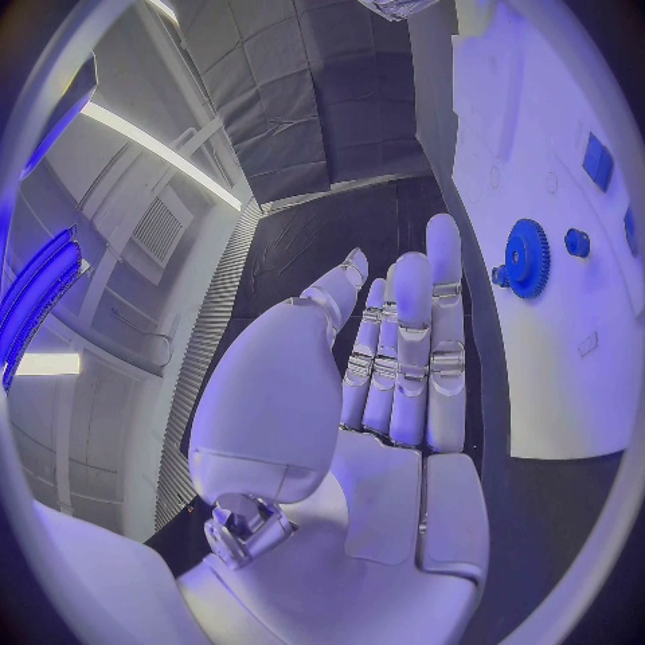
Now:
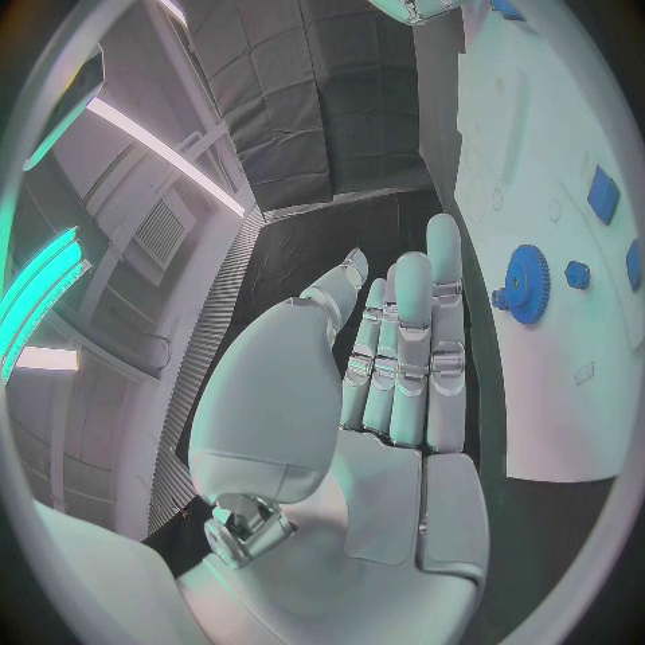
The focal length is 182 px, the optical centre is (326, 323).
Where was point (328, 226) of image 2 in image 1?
[326, 215]
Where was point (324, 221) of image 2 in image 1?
[322, 210]
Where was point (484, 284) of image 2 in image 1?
[484, 263]
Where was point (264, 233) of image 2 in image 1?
[261, 225]
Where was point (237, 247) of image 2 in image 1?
[235, 241]
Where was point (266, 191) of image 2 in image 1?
[263, 183]
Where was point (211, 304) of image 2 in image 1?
[211, 299]
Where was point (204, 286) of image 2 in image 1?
[204, 282]
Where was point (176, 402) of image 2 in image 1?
[179, 398]
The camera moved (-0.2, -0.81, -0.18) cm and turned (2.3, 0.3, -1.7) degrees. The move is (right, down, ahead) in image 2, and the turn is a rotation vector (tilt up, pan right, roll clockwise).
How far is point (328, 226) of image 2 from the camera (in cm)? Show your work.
Same point in image 1: (326, 215)
Lens distortion: too large to triangulate
Estimated depth ≈ 114.9 cm
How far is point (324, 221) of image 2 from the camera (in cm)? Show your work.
Same point in image 1: (322, 210)
Lens distortion: too large to triangulate
Estimated depth ≈ 120.0 cm
